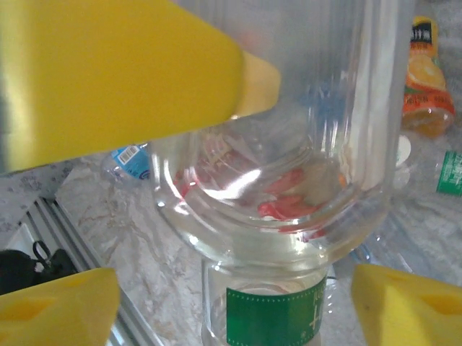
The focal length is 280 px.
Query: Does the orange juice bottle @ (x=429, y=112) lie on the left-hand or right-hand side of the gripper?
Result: Right, judging by the image.
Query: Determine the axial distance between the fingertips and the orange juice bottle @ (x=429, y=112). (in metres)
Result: Around 0.192m forward.
